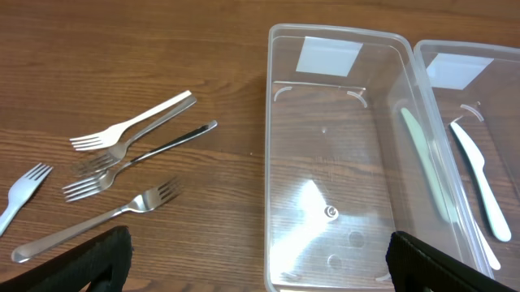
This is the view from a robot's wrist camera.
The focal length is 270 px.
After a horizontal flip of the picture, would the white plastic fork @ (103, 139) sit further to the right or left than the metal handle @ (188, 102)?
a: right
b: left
a
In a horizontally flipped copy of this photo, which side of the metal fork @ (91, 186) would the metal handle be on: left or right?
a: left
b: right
a
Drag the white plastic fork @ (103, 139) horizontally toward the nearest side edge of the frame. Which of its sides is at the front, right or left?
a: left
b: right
a
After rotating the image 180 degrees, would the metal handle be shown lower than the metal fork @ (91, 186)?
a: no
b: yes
b
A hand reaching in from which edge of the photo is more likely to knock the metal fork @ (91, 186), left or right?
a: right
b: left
b
